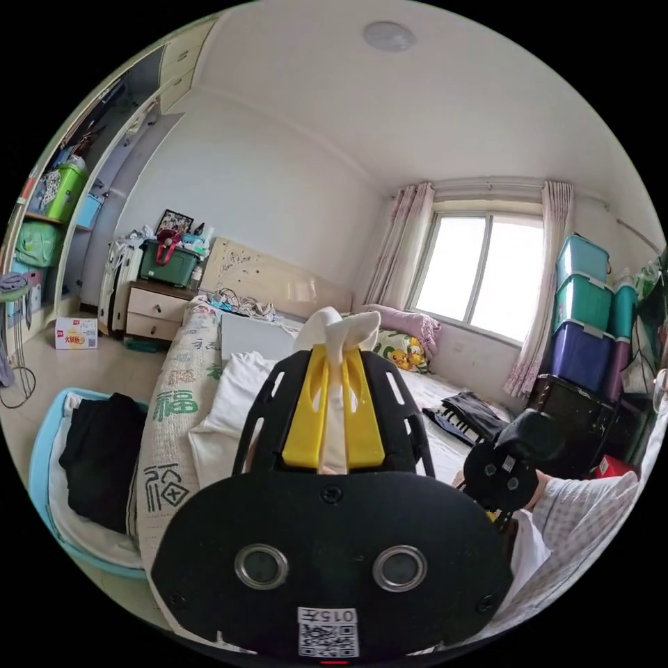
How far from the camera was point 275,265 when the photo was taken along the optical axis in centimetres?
273.7

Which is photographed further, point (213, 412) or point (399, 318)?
point (399, 318)

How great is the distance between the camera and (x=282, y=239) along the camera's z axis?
267.1 cm

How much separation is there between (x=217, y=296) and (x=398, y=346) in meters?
2.082

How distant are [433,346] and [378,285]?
1444 millimetres

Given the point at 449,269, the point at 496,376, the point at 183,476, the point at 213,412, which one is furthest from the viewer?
the point at 449,269

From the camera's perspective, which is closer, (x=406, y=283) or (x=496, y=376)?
(x=496, y=376)

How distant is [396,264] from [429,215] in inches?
47.58

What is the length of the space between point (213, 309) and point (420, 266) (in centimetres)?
323.6

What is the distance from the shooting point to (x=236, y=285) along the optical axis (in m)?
2.440

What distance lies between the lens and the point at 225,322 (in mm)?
1358

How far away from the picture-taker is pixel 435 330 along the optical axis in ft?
7.967

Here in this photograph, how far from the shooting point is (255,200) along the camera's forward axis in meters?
2.232

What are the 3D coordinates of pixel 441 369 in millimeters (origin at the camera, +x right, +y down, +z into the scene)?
(1451, 396, 2459)

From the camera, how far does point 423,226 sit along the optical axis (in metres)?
2.893

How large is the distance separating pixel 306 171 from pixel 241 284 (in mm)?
2119

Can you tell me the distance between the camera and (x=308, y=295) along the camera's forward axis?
3206 millimetres

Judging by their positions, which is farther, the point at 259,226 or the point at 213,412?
the point at 259,226

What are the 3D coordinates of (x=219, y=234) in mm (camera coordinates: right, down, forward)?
(-1558, -1416, 2113)

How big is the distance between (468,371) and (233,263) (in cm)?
344.4

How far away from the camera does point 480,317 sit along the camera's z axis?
2.369 m

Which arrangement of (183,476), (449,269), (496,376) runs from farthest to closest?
(449,269) > (496,376) > (183,476)

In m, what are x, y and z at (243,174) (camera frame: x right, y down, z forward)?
(-1.308, -2.331, 1.963)
